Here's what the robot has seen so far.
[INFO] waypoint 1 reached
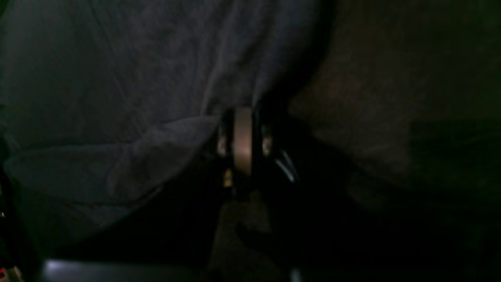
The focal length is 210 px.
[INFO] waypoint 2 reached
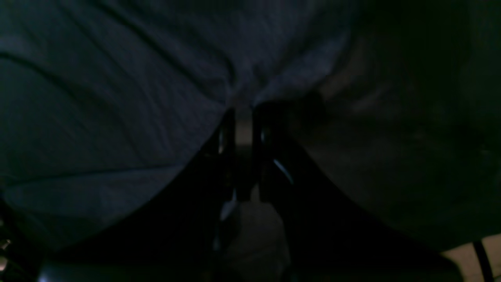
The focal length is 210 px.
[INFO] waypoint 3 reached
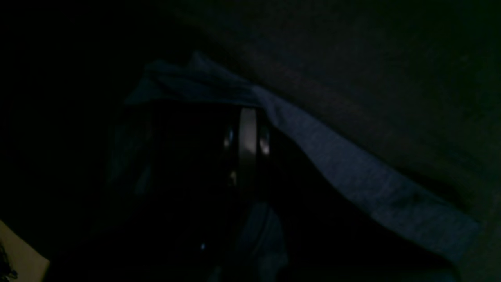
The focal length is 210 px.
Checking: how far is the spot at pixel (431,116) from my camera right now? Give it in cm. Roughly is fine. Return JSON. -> {"answer_cm": 13}
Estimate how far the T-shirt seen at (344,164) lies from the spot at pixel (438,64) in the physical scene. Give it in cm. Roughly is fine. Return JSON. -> {"answer_cm": 8}
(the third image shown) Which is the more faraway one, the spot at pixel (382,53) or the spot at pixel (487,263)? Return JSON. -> {"answer": "spot at pixel (487,263)"}
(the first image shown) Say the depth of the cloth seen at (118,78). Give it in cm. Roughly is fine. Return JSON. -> {"answer_cm": 17}
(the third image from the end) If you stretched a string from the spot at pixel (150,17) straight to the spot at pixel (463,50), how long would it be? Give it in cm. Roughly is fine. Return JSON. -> {"answer_cm": 16}
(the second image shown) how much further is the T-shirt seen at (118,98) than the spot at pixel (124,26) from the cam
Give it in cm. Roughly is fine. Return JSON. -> {"answer_cm": 3}
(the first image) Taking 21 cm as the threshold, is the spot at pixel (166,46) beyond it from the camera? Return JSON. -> {"answer": false}
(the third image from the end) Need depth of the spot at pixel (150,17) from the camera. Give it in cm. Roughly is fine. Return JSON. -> {"answer_cm": 14}
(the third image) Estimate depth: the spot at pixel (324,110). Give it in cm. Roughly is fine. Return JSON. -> {"answer_cm": 13}
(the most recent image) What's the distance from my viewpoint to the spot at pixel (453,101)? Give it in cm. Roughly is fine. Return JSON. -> {"answer_cm": 12}
